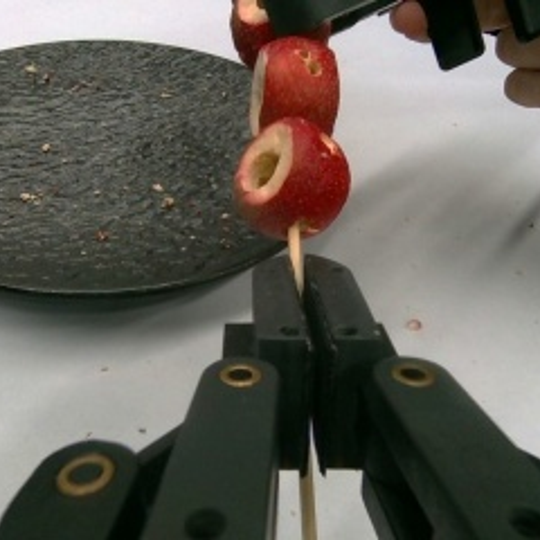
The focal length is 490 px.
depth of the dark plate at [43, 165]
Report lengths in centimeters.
About 22 centimeters
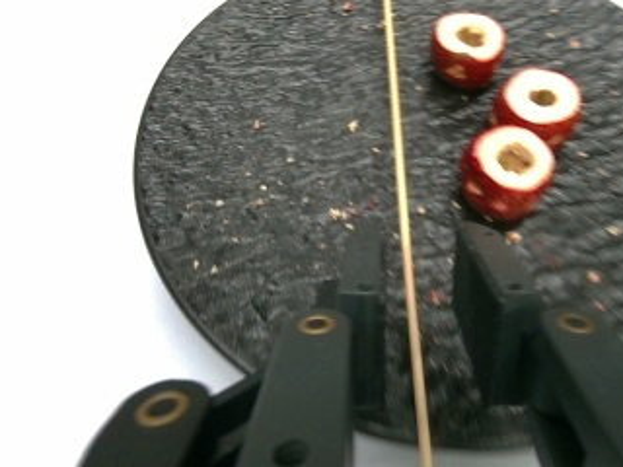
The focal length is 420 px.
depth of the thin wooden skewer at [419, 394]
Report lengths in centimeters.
About 11 centimeters
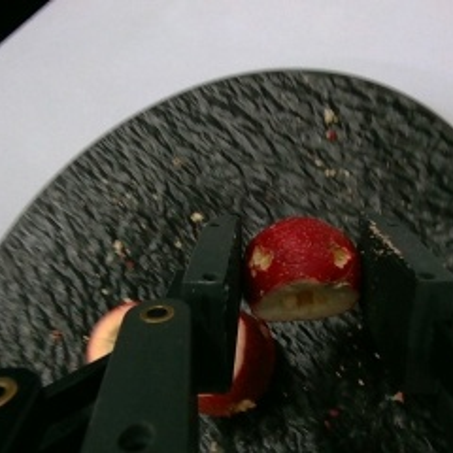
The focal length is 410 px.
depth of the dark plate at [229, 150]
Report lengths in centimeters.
About 18 centimeters
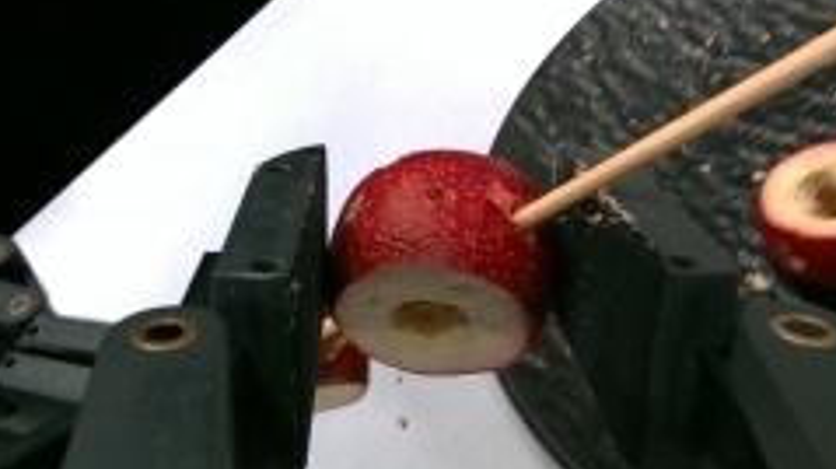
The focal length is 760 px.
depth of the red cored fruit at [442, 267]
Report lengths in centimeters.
About 9 centimeters
